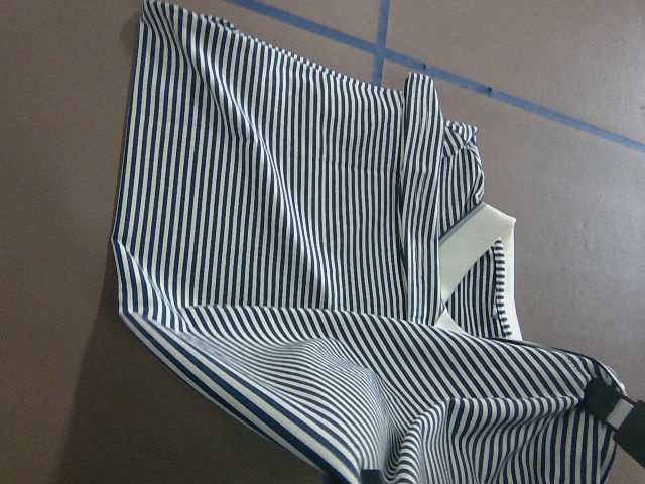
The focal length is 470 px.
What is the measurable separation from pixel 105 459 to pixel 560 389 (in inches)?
12.09

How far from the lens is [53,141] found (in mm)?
322

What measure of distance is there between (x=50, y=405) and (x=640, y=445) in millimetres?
375

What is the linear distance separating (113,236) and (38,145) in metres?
0.078

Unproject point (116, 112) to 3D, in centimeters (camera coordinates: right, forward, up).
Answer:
(-15.0, 34.0, 9.6)

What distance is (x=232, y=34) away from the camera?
1.204ft

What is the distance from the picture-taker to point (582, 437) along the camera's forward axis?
30.4 centimetres

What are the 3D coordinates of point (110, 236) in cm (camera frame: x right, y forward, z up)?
(-14.9, 32.9, 0.6)

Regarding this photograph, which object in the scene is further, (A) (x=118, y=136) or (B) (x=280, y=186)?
(B) (x=280, y=186)

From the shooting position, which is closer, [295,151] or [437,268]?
[295,151]

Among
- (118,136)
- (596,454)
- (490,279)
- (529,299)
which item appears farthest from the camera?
(529,299)

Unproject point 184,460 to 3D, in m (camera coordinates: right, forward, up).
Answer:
(-0.098, 0.334, -0.154)

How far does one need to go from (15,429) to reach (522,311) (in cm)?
43.4

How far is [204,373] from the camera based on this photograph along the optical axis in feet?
0.816

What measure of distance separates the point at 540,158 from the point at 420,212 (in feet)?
0.563

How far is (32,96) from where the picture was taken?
32.0cm

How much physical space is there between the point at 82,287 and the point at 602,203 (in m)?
0.524

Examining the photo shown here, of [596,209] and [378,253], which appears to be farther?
[596,209]

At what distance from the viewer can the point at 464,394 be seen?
31.3cm

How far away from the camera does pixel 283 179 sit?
37.9 cm

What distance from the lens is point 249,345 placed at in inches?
12.63

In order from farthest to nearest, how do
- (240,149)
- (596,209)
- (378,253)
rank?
(596,209)
(378,253)
(240,149)

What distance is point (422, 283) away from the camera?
16.33 inches
